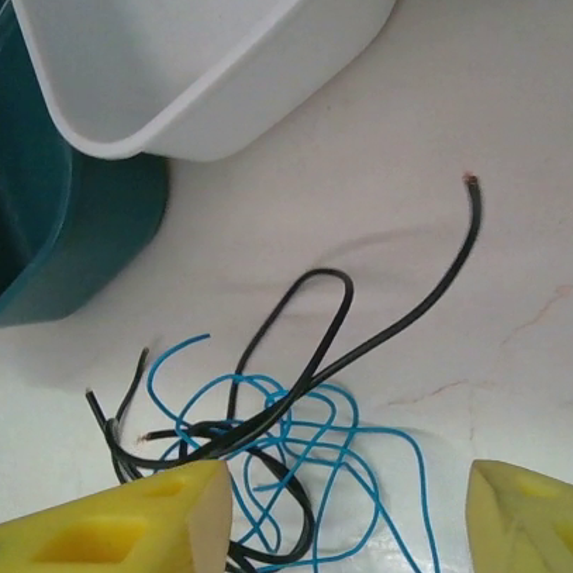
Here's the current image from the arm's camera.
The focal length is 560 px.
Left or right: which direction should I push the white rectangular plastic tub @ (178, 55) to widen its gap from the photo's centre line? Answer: left
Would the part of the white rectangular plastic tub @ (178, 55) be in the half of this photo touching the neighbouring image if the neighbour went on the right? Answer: no
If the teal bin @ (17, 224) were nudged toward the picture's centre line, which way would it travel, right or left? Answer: right
